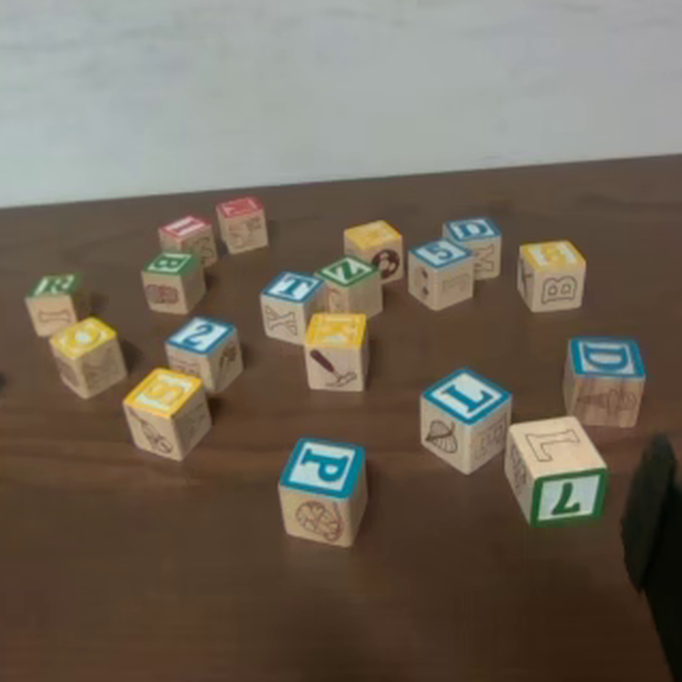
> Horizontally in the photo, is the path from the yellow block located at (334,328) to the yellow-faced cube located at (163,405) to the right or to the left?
left
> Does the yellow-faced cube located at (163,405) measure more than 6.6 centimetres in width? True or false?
false
